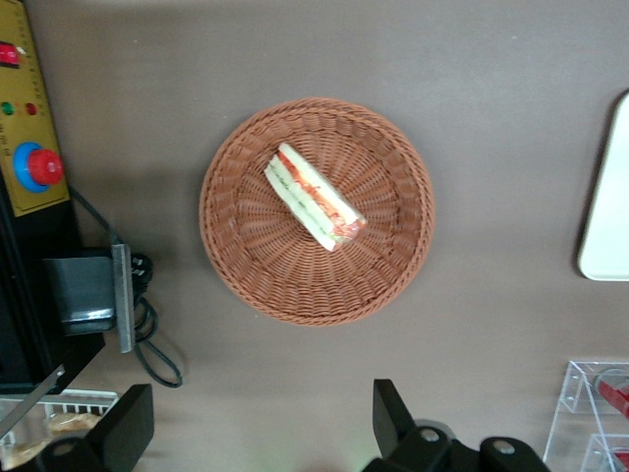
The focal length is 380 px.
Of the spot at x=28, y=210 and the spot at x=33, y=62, the spot at x=28, y=210 is higher.
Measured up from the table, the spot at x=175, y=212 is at 0.0 inches.
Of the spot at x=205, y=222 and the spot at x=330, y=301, the spot at x=205, y=222 is higher.
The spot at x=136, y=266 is 1.4 inches above the table.
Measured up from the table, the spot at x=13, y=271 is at 5.0 inches.
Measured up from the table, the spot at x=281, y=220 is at 0.7 inches.
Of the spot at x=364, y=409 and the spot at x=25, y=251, the spot at x=25, y=251 is higher.
